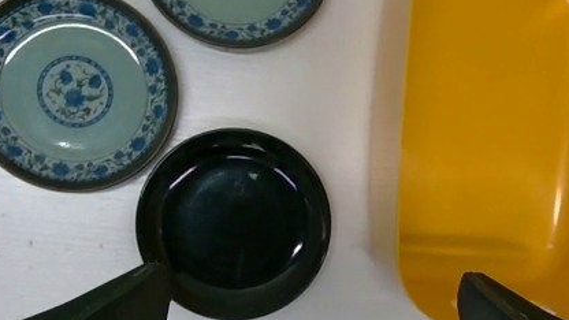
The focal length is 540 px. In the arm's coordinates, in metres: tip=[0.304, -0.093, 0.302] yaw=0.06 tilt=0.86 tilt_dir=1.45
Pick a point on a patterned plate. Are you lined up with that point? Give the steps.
Patterned plate: at (69, 82)
Spot straight below the gripper: (254, 226)
Gap right in the image ≈ -0.139 m
Gap up in the image ≈ 0.109 m
Image right, in the arm's axes = (cos(yaw), sin(yaw)) = (cos(0.06), sin(0.06)) = (0.998, 0.060)
Image up, in the arm's axes = (-sin(yaw), cos(yaw)) = (-0.060, 0.998)
Move = gap right · image right + gap up · image up = -0.139 · (0.998, 0.060) + 0.109 · (-0.060, 0.998) = (-0.145, 0.100) m
New position = tip + move = (0.304, -0.093) + (-0.145, 0.100) = (0.159, 0.007) m
Length of the move = √((-0.145)² + 0.100²) = 0.176 m
Lined up (within 0.02 m)? 0.176 ≥ 0.02, so no
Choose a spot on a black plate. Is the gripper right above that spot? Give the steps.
Black plate: at (233, 207)
Spot straight below the gripper: (254, 226)
Gap right in the image ≈ -0.017 m
Gap up in the image ≈ 0.015 m
Image right, in the arm's axes = (cos(yaw), sin(yaw)) = (cos(0.06), sin(0.06)) = (0.998, 0.060)
Image up, in the arm's axes = (-sin(yaw), cos(yaw)) = (-0.060, 0.998)
Move = gap right · image right + gap up · image up = -0.017 · (0.998, 0.060) + 0.015 · (-0.060, 0.998) = (-0.018, 0.014) m
New position = tip + move = (0.304, -0.093) + (-0.018, 0.014) = (0.286, -0.079) m
Length of the move = √((-0.018)² + 0.014²) = 0.023 m
Lined up (within 0.02 m)? 0.023 ≥ 0.02, so no
